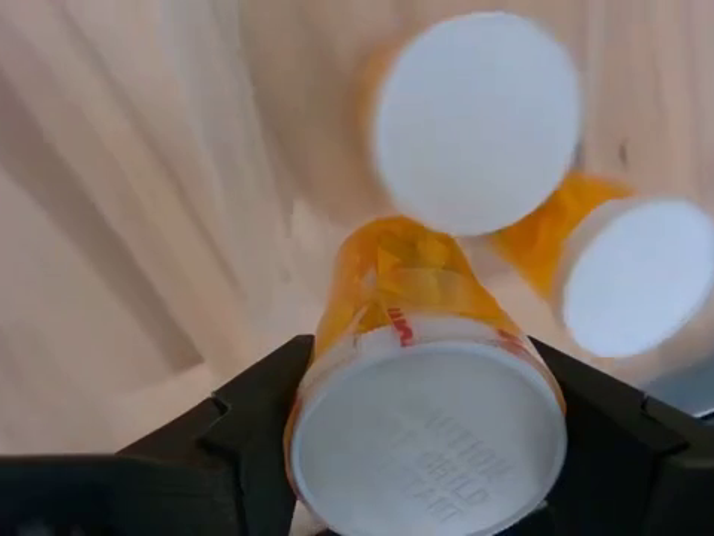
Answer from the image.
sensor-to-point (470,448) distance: 8 cm.
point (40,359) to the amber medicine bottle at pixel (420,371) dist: 17 cm.
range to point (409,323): 7 cm.
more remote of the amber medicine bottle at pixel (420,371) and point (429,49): Point (429,49).
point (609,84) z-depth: 17 cm.
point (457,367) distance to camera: 7 cm.
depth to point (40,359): 18 cm.
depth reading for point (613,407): 7 cm.
